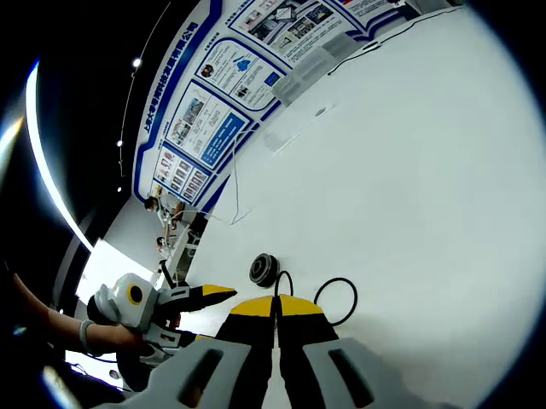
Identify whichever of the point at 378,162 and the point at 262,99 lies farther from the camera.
The point at 262,99, by depth.
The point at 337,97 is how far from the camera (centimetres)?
Its depth is about 39.8 cm.
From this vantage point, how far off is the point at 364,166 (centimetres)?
19.3 cm, roughly.
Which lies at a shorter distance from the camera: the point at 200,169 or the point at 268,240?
The point at 268,240 is nearer the lens.
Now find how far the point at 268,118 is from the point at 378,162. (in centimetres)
I'd say 220.6 cm.
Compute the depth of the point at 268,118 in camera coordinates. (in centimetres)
I'd say 206.6 cm.
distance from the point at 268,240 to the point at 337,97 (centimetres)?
The distance is about 41.1 cm.
